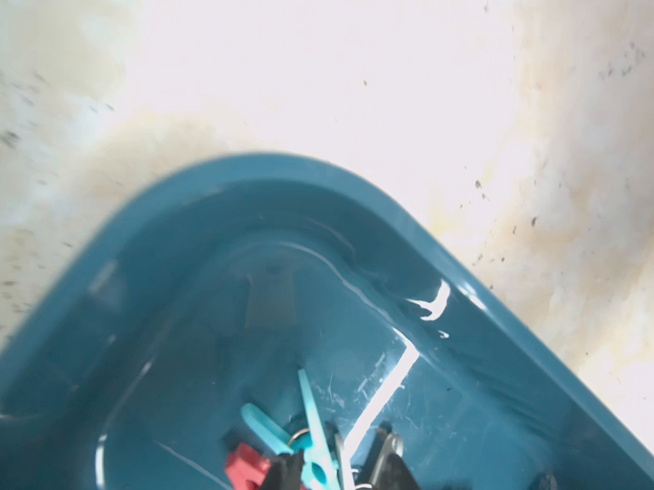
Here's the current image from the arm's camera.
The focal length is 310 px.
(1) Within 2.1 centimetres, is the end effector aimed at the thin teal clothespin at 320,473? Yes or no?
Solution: no
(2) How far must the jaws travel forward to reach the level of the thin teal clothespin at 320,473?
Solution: 2.8 centimetres
